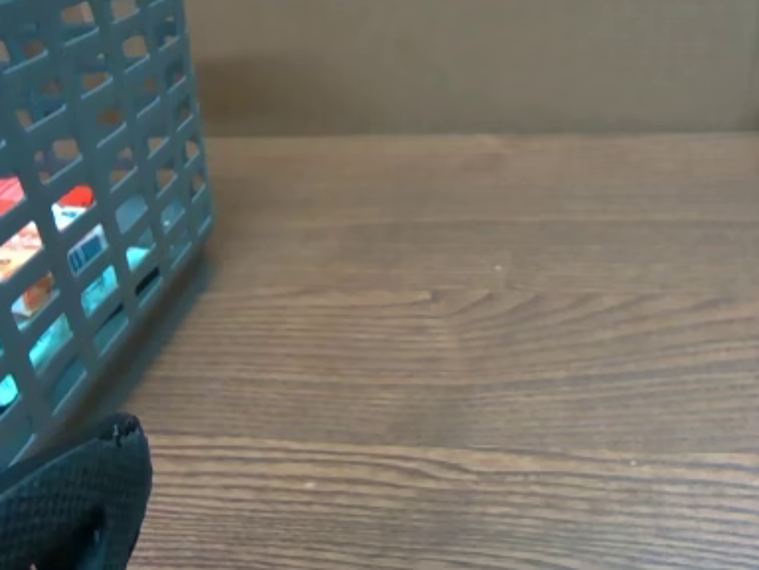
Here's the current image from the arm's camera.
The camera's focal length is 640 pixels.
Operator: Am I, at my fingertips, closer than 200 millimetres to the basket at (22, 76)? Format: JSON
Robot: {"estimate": false}
